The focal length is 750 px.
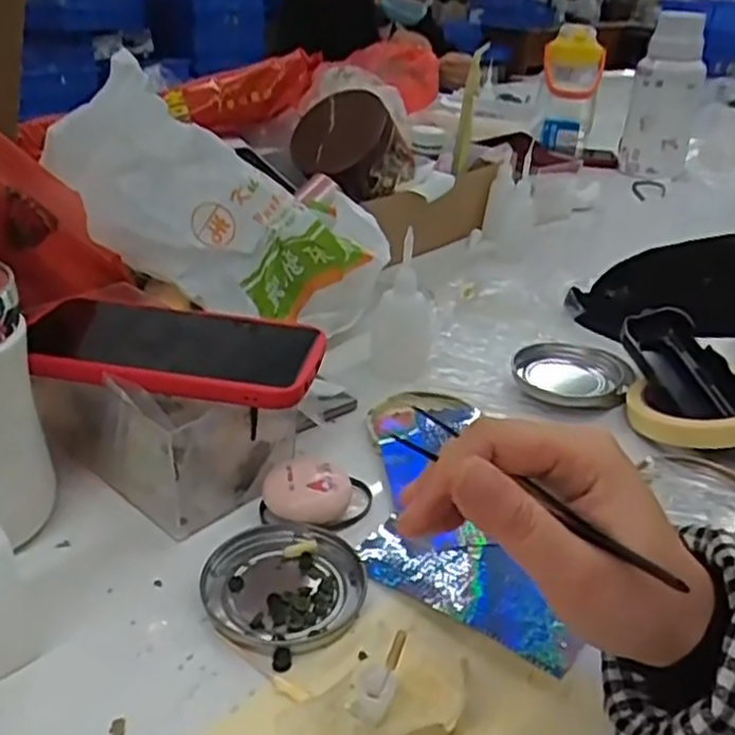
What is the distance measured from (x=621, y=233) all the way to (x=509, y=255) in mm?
246

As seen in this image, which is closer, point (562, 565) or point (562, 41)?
point (562, 565)

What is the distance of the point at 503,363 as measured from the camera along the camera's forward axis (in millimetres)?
608

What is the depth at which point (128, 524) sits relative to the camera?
40.9 centimetres

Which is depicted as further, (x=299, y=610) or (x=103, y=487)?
(x=103, y=487)

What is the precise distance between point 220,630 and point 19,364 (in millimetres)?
160

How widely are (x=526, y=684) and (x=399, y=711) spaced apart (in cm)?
8.0

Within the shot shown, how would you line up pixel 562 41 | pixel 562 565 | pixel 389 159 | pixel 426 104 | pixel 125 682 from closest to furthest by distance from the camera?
1. pixel 562 565
2. pixel 125 682
3. pixel 389 159
4. pixel 426 104
5. pixel 562 41

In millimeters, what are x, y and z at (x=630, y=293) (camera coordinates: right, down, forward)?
(241, -68, 689)

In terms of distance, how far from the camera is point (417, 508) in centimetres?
28.2

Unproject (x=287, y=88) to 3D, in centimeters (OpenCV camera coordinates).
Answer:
(-8.1, -28.4, 76.3)

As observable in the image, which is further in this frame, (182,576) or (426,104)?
(426,104)

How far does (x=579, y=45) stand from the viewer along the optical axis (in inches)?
53.63

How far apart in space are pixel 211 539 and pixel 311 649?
8.8cm

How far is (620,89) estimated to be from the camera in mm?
1410

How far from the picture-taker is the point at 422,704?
0.284 m

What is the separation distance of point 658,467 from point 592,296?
0.270m

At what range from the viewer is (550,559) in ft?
0.823

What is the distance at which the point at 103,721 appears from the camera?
0.307 metres

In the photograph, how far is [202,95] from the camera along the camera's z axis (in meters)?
0.723

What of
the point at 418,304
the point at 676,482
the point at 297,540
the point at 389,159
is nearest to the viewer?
the point at 297,540

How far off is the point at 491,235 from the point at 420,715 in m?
0.670

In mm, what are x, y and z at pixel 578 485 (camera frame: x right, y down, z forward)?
(76, 43, 271)
